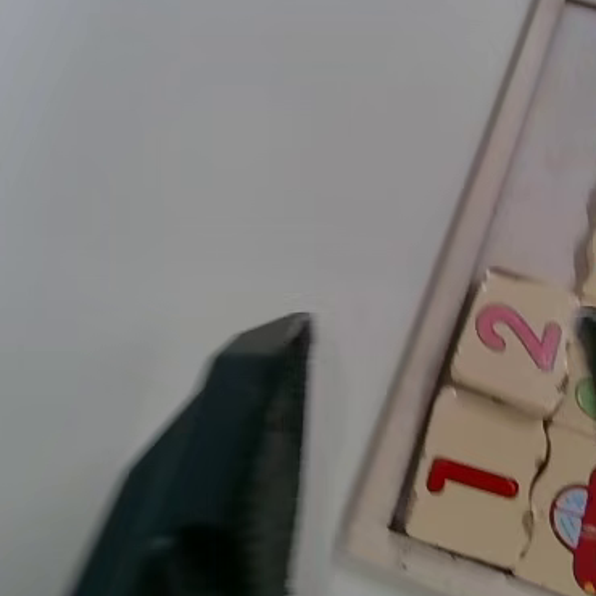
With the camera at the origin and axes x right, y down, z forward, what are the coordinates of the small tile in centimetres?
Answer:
(2.3, 4.4, 14.8)
